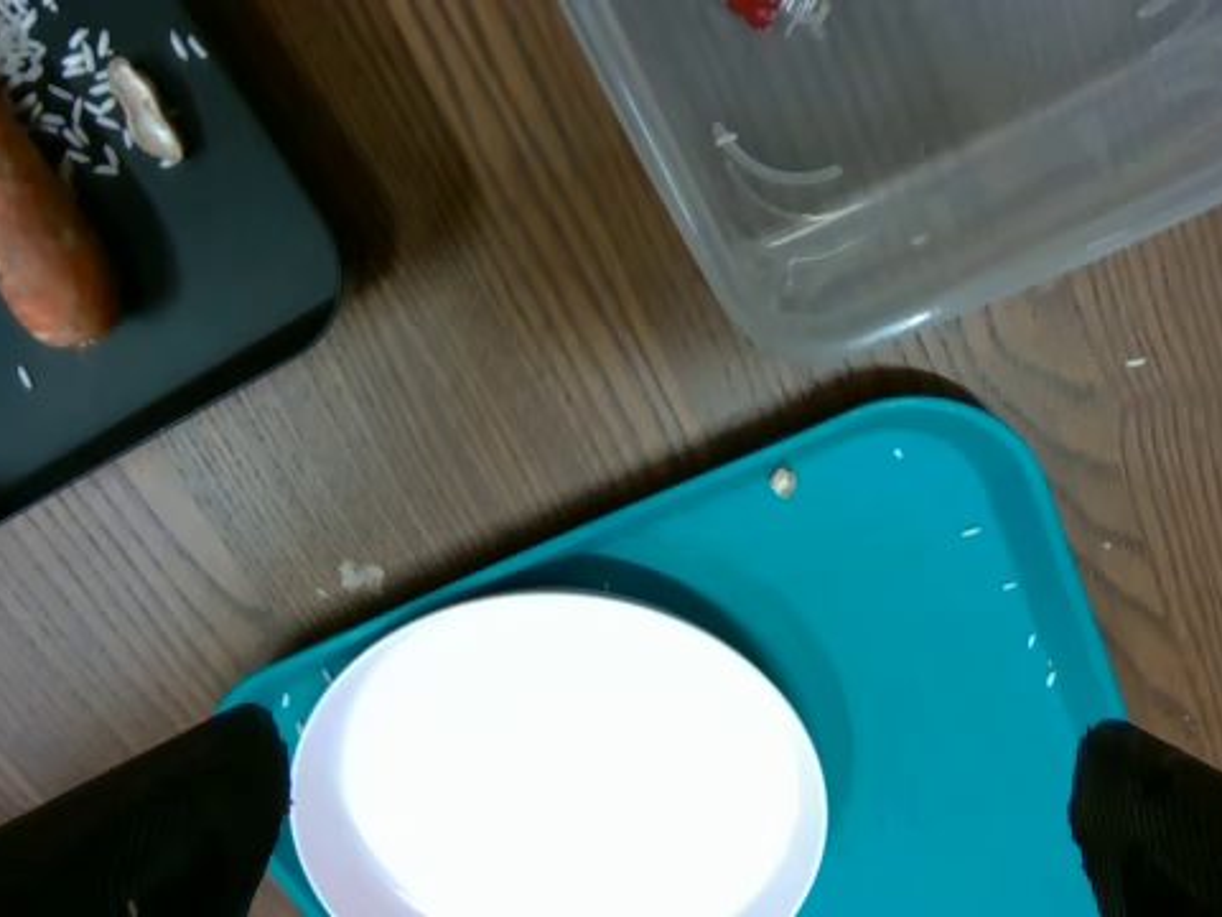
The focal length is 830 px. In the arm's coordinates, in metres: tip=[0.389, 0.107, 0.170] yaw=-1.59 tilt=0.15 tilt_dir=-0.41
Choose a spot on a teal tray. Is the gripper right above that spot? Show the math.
Teal tray: pixel (887, 584)
Where the gripper would land: (651, 392)
Offset right in the picture ≈ 0.080 m
Offset up in the picture ≈ -0.067 m
Picture right, in the arm's axes = (cos(yaw), sin(yaw)) = (cos(-1.59), sin(-1.59)) = (-0.019, -1.000)
Picture up, in the arm's axes = (-sin(yaw), cos(yaw)) = (1.000, -0.019)
Move = offset right · picture right + offset up · picture up = 0.080 · (-0.019, -1.000) + (-0.067) · (1.000, -0.019) = (-0.069, -0.079) m
Target = tip + move = (0.389, 0.107) + (-0.069, -0.079) = (0.320, 0.028) m
Length of the move = √((-0.069)² + (-0.079)²) = 0.105 m
Lined up (within 0.02 m)? 0.105 ≥ 0.02, so no
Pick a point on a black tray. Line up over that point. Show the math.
Black tray: pixel (212, 230)
Where the gripper would land: (651, 392)
Offset right in the picture ≈ -0.128 m
Offset up in the picture ≈ 0.050 m
Picture right, in the arm's axes = (cos(yaw), sin(yaw)) = (cos(-1.59), sin(-1.59)) = (-0.019, -1.000)
Picture up, in the arm's axes = (-sin(yaw), cos(yaw)) = (1.000, -0.019)
Move = offset right · picture right + offset up · picture up = -0.128 · (-0.019, -1.000) + 0.050 · (1.000, -0.019) = (0.052, 0.127) m
Target = tip + move = (0.389, 0.107) + (0.052, 0.127) = (0.441, 0.234) m
Length of the move = √(0.052² + 0.127²) = 0.137 m
Lined up already (within 0.02 m)? 0.137 ≥ 0.02, so no
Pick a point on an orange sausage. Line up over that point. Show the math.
Orange sausage: pixel (36, 245)
Where the gripper would land: (651, 392)
Offset right in the picture ≈ -0.163 m
Offset up in the picture ≈ 0.046 m
Picture right, in the arm's axes = (cos(yaw), sin(yaw)) = (cos(-1.59), sin(-1.59)) = (-0.019, -1.000)
Picture up, in the arm's axes = (-sin(yaw), cos(yaw)) = (1.000, -0.019)
Move = offset right · picture right + offset up · picture up = -0.163 · (-0.019, -1.000) + 0.046 · (1.000, -0.019) = (0.049, 0.162) m
Target = tip + move = (0.389, 0.107) + (0.049, 0.162) = (0.438, 0.269) m
Length of the move = √(0.049² + 0.162²) = 0.169 m
Lined up already (within 0.02 m)? 0.169 ≥ 0.02, so no
